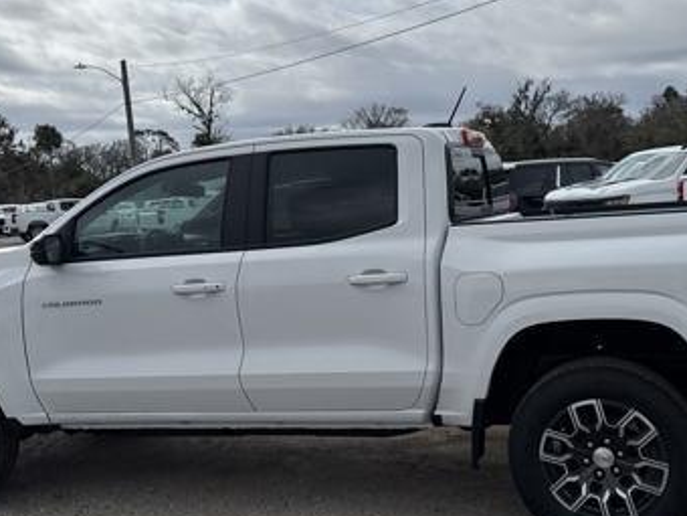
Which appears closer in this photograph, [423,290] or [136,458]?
[423,290]

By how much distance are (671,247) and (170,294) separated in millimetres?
2392

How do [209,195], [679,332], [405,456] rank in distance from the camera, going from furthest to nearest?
[405,456] > [209,195] > [679,332]

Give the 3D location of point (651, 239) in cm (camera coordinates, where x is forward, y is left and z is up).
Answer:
(406, -132, 8)

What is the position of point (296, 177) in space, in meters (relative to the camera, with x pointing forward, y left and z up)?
(4.85, 0.24, 0.41)

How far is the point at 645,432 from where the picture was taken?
4.05m

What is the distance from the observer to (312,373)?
15.0 feet

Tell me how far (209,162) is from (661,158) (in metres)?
11.3

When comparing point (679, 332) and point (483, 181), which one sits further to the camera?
point (483, 181)

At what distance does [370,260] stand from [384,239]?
12 cm

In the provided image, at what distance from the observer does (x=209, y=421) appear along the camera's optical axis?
4.85 m

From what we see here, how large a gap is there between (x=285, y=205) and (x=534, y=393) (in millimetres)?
1536

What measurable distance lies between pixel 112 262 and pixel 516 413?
85.9 inches

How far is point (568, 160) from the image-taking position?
67.4 ft

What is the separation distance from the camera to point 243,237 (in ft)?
15.8

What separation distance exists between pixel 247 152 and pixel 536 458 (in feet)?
6.86

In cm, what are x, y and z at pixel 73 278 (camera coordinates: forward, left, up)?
(501, 138, -10)

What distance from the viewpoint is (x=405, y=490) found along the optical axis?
5.22 m

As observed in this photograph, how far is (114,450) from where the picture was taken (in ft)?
21.0

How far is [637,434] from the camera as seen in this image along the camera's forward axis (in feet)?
13.4

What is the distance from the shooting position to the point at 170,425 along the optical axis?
494 centimetres

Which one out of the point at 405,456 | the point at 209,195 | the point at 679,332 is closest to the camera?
the point at 679,332

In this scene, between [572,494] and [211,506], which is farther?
[211,506]
